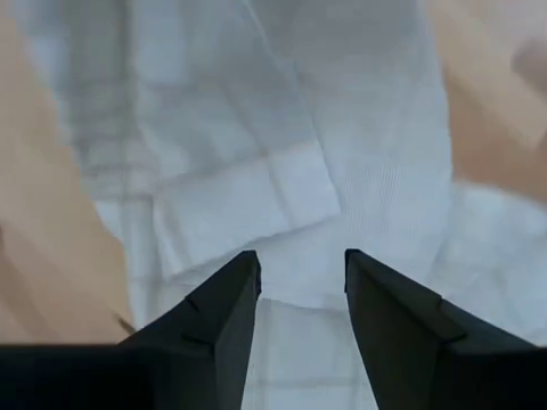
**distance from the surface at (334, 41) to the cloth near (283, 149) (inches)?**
3.4 in.

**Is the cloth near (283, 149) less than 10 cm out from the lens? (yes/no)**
No.

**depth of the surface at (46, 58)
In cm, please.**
23.8 cm.

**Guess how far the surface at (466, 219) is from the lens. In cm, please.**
25.4 cm.

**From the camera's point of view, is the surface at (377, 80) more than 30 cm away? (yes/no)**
No.

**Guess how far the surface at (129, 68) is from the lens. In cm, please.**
24.3 cm.

